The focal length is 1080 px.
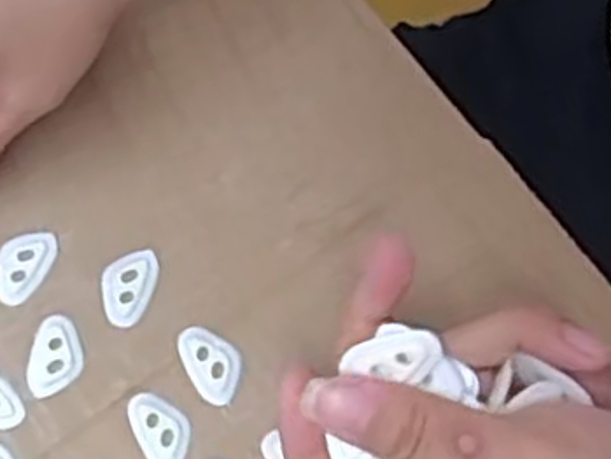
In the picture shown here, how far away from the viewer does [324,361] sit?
349mm

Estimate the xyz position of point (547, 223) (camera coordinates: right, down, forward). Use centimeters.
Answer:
(7.9, -0.2, 36.8)

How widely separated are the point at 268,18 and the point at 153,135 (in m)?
0.059

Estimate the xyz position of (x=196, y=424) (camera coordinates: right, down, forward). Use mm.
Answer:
(-35, 62, 338)

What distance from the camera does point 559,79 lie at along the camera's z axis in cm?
52.8

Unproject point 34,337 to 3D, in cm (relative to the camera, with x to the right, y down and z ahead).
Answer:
(-8.7, 3.4, 33.7)

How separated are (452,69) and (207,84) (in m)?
0.279

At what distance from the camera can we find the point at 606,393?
29.4 cm

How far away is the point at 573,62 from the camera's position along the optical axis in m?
0.516

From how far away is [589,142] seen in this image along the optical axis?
51.8cm

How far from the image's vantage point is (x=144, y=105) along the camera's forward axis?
0.362 meters

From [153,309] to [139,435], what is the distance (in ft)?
0.134

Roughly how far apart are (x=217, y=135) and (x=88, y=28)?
7.6cm

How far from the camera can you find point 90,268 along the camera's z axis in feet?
1.136

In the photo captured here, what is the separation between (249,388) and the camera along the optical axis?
1.126 ft

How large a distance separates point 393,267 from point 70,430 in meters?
0.118

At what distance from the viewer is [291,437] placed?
295mm
